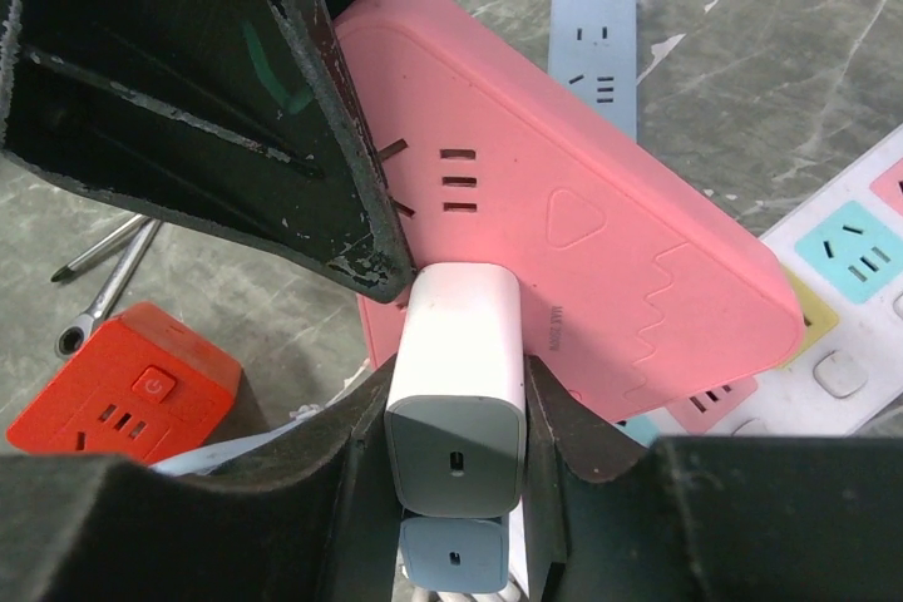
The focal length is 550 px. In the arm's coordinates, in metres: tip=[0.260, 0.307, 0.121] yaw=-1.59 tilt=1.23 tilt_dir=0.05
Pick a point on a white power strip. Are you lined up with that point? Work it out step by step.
White power strip: at (894, 243)
Going straight down, the gripper lands at: (468, 366)
Error right in the picture ≈ 0.156 m
Error up in the picture ≈ 0.062 m
Picture right, in the arm's axes = (cos(yaw), sin(yaw)) = (cos(-1.59), sin(-1.59)) = (-0.019, -1.000)
Picture up, in the arm's axes = (-sin(yaw), cos(yaw)) = (1.000, -0.019)
Move = error right * picture right + error up * picture up = 0.156 * (-0.019, -1.000) + 0.062 * (1.000, -0.019) = (0.059, -0.157) m
Goal = tip + move = (0.260, 0.307) + (0.059, -0.157) = (0.319, 0.150) m
Length of the move = sqrt(0.059^2 + (-0.157)^2) = 0.168 m
Lined up (within 0.02 m)? 0.168 >= 0.02, so no
